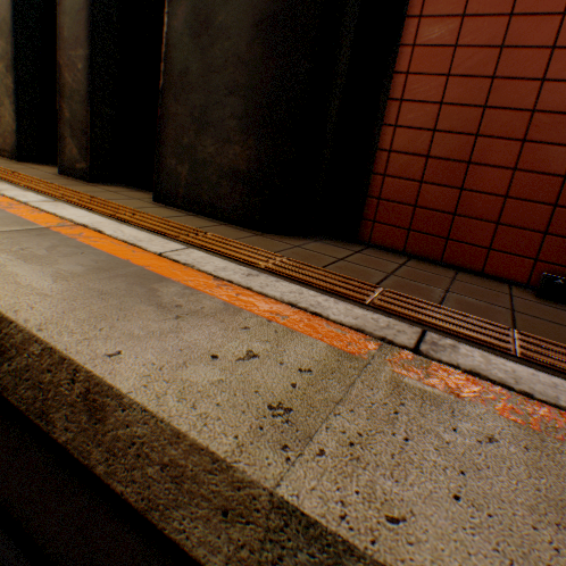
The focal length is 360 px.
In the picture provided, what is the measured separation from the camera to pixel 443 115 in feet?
8.26

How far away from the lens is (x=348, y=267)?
2313 mm

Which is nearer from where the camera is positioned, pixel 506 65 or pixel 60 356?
pixel 60 356

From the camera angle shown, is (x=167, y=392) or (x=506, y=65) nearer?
(x=167, y=392)

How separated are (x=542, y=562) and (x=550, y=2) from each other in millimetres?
2882

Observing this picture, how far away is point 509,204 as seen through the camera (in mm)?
2448

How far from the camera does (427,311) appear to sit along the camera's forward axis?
177 centimetres

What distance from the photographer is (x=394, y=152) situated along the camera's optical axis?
2745 millimetres

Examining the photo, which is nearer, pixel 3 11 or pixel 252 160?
pixel 252 160

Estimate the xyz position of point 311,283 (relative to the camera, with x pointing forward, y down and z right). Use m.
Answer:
(1.89, 0.00, 0.15)

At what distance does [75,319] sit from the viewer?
125 centimetres

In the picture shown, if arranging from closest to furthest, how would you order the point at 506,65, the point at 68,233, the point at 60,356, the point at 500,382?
1. the point at 60,356
2. the point at 500,382
3. the point at 68,233
4. the point at 506,65

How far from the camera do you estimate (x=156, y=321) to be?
4.34 ft

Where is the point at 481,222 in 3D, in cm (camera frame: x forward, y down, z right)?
(256, -45, 143)

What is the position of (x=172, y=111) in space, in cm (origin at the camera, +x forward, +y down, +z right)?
(304, -148, -95)

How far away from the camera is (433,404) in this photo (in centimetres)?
111

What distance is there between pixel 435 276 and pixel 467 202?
2.09 feet

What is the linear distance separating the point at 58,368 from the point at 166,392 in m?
0.38

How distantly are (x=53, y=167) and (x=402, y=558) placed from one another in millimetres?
5205

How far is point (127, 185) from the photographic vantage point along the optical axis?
402 cm

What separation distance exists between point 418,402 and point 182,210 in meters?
2.64

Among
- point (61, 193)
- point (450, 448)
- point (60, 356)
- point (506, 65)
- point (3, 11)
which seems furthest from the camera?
point (3, 11)

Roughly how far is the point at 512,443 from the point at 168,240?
1951mm
